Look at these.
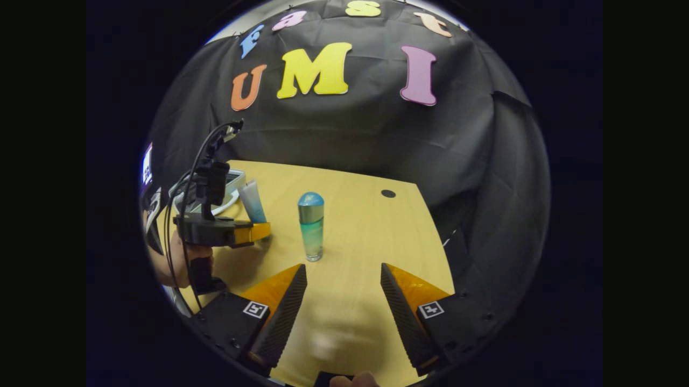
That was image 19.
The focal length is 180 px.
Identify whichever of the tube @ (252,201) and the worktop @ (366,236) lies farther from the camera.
the worktop
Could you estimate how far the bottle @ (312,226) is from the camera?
25.5 cm
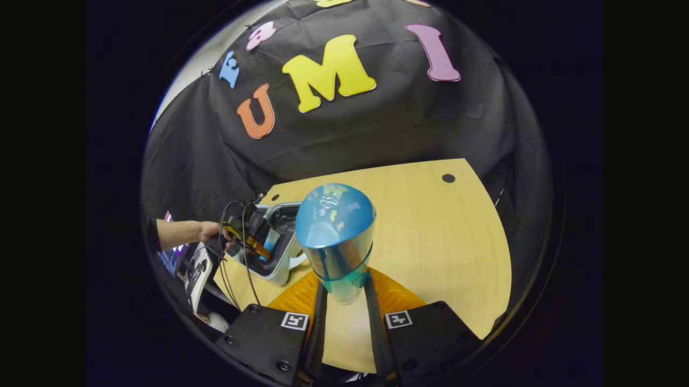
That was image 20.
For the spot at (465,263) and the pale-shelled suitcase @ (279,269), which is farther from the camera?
the pale-shelled suitcase @ (279,269)
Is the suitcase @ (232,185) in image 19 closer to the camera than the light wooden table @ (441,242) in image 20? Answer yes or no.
no
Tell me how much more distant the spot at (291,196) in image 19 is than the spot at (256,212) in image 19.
23.1 cm
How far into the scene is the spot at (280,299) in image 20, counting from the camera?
9.2 cm
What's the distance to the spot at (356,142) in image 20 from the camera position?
67.6 cm
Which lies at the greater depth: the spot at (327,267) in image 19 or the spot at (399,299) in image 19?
the spot at (327,267) in image 19
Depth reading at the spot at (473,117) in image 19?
48.6 cm
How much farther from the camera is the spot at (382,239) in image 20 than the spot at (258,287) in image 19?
33.3 cm
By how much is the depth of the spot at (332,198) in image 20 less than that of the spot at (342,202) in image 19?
42.4 cm
